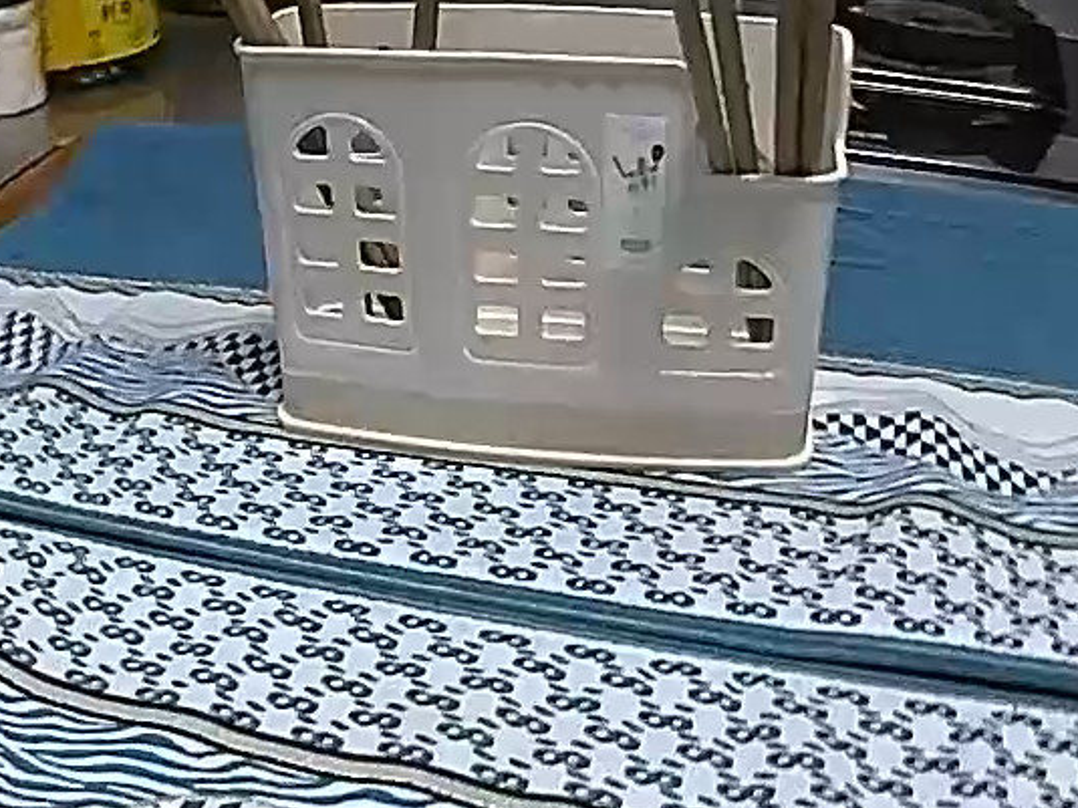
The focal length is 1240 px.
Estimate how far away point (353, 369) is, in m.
0.43
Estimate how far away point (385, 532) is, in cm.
39.6
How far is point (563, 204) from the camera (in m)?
0.38
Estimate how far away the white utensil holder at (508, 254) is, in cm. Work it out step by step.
Real span: about 18.8 cm
Edge pixels: (260, 218), (830, 247)
Apparent span = sqrt((830 - 260)^2 + (247 - 218)^2) = 571 px
Distance = focal length * real span / apparent span = 1240 * 18.8 / 571 = 40.8 cm
